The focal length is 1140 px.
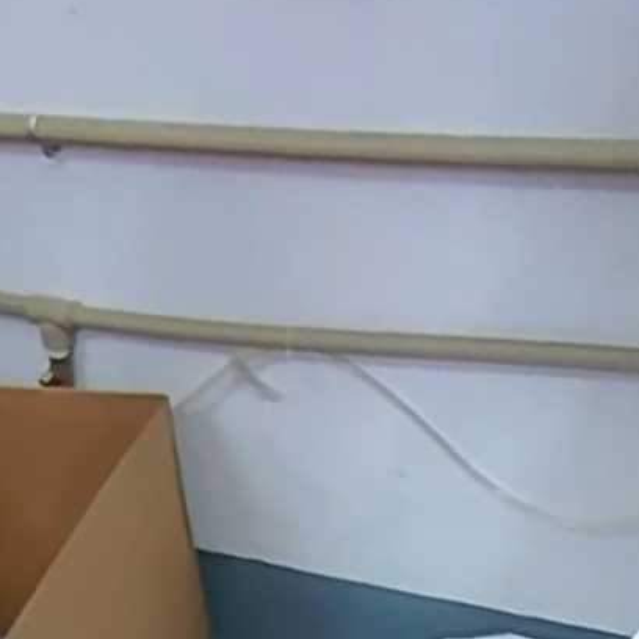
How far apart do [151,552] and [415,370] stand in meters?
0.41

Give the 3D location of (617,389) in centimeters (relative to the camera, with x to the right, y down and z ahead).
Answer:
(28.2, 6.6, 109.3)

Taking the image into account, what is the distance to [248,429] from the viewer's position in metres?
1.31

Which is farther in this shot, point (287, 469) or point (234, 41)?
point (287, 469)

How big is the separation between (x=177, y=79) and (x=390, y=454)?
1.511 feet

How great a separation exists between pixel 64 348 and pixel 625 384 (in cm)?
63.0

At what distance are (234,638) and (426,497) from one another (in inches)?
14.20

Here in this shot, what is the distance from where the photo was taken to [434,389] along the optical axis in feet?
3.88

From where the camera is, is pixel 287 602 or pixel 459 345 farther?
pixel 287 602

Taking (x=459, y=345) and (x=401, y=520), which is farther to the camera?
(x=401, y=520)

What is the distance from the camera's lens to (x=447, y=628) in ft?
4.34

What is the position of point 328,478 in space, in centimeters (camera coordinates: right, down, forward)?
(0.9, 17.9, 129.7)

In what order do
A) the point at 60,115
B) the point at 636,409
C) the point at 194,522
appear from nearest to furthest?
1. the point at 636,409
2. the point at 60,115
3. the point at 194,522

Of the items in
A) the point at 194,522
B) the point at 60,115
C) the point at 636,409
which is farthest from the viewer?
the point at 194,522

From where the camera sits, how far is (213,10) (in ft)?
3.64

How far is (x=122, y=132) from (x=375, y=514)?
0.51 m

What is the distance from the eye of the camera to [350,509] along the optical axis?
51.28 inches

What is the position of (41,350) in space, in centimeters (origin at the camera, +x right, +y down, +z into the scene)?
(-32.3, 3.5, 131.9)

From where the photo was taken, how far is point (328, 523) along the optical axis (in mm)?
1324

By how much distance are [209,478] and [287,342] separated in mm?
234

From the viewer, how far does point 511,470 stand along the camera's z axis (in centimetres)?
119.0

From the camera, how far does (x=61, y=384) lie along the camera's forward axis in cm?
131.7

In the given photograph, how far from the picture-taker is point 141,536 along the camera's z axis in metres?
1.33
